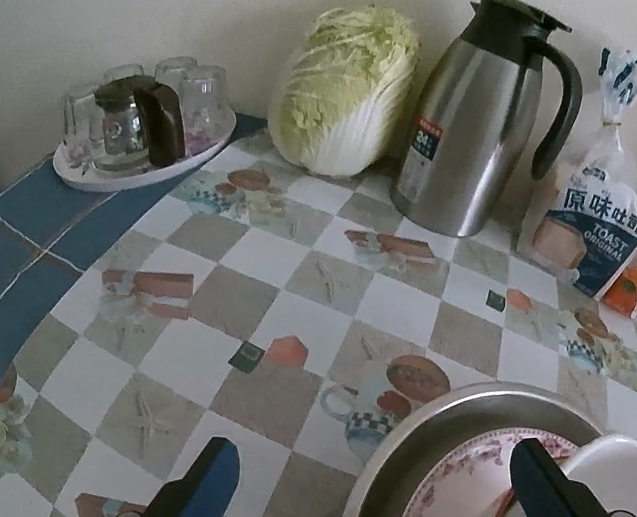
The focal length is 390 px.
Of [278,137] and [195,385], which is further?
[278,137]

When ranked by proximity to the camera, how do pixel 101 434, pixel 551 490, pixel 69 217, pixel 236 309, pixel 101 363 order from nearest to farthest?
pixel 551 490
pixel 101 434
pixel 101 363
pixel 236 309
pixel 69 217

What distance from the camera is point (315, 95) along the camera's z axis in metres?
0.382

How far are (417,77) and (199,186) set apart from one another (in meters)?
0.286

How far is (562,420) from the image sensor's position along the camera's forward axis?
0.206 metres

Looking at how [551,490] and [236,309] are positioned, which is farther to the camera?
[236,309]

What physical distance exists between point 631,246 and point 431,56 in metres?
0.332

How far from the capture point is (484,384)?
21.4 centimetres

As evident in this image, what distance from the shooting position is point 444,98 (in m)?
0.356

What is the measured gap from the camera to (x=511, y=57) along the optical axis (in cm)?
30.2

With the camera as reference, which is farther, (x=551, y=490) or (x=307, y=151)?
(x=307, y=151)

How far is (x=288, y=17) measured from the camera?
0.473 metres

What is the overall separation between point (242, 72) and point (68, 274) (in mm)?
395

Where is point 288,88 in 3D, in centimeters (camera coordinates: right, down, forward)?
(-3.7, -18.9, 39.6)

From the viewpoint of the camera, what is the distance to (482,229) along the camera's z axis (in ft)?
1.489

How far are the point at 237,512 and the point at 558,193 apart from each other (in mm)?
418

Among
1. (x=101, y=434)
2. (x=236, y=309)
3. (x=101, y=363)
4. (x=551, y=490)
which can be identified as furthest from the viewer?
(x=236, y=309)

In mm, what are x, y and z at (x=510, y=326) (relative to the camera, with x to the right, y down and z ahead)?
(187, 62, 338)

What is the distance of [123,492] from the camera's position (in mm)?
196

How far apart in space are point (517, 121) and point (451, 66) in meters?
0.089

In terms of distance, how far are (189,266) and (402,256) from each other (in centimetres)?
21.0

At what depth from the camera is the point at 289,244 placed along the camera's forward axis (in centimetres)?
38.1

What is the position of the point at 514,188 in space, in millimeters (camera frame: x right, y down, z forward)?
(269, -109, 489)
